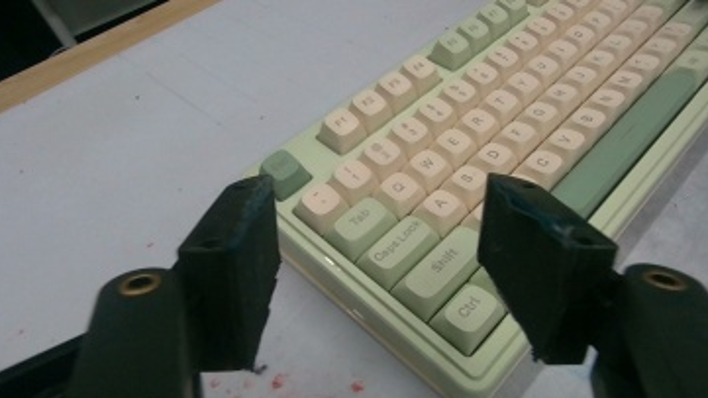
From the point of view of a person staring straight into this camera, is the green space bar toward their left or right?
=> left
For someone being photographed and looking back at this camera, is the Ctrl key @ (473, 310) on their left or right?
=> left
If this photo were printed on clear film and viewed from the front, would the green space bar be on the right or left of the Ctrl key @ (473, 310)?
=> right
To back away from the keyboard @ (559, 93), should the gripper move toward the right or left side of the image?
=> left
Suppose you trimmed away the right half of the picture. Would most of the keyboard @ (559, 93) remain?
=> no
